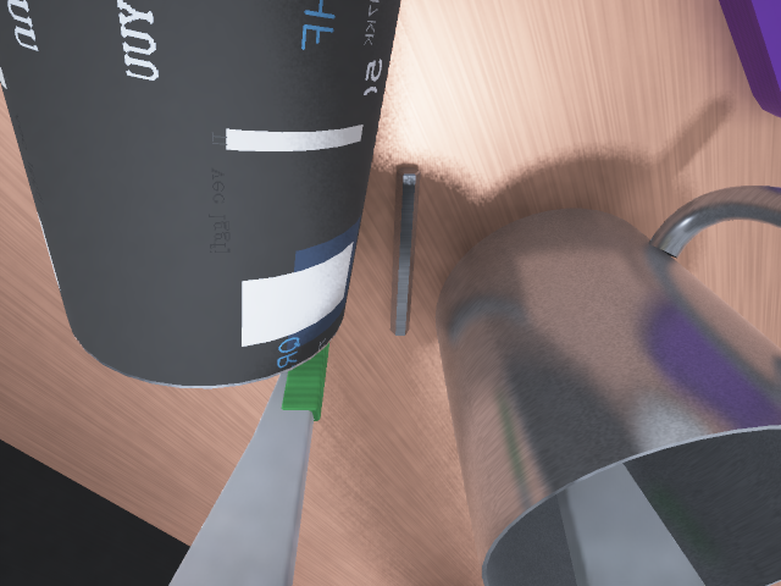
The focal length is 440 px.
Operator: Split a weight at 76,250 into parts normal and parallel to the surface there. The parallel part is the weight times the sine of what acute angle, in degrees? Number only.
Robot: 29
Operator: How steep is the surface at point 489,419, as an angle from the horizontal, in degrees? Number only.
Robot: 89
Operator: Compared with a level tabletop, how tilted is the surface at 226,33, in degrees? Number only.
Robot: 15
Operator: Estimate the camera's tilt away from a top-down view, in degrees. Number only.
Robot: 36
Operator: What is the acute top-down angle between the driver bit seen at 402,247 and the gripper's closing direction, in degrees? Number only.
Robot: 88
